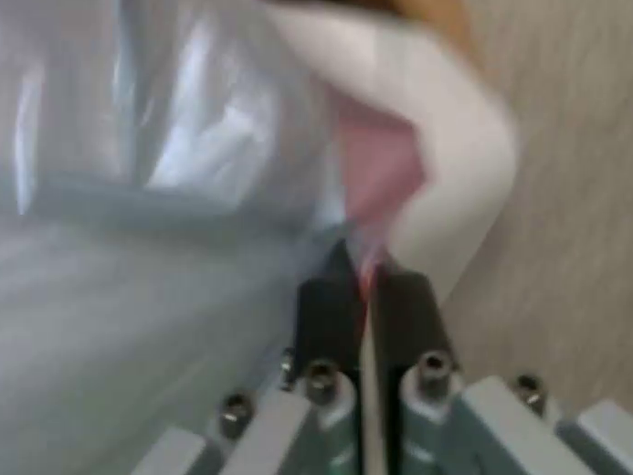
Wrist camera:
### How far does the camera sit from the point at <617, 301> in cm?
Approximately 33.7 centimetres.

### Range to the point at <560, 270> in cm?
Approximately 36.9 centimetres.

### With the point at <564, 374> as zero, what's the depth of the point at <515, 37> in cm?
Approximately 10.3 centimetres.

### What depth would a depth sensor at the camera report for the point at <572, 188> in cm?
Approximately 37.9 centimetres.

